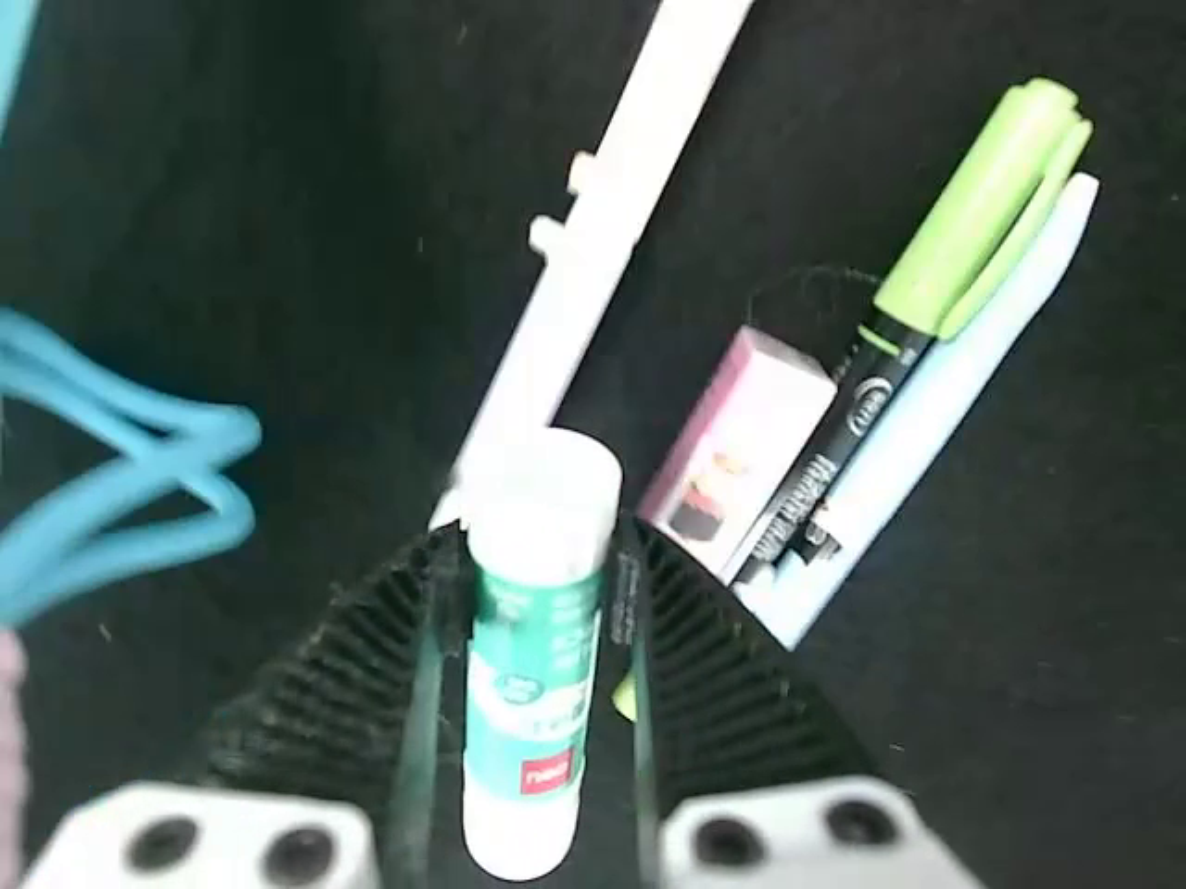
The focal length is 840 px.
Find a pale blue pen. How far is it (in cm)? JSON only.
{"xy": [966, 389], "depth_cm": 15.2}
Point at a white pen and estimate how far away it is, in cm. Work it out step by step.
Pixel: (605, 243)
Edges: (530, 234), (620, 277)
Apparent size = √((620 - 530)² + (277 - 234)²) = 100 px
Actual size ≈ 1.8 cm
Depth = focal length · actual size / apparent size = 840 · 1.8 / 100 = 15.1 cm
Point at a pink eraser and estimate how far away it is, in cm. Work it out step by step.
Pixel: (732, 445)
Edges: (689, 422), (782, 475)
Apparent size = √((782 - 689)² + (475 - 422)²) = 107 px
Actual size ≈ 2.0 cm
Depth = focal length · actual size / apparent size = 840 · 2.0 / 107 = 15.7 cm
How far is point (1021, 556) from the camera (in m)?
0.18
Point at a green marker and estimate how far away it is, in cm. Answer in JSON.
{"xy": [946, 262], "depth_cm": 14.2}
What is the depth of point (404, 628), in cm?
10.6
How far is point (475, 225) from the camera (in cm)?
15.2
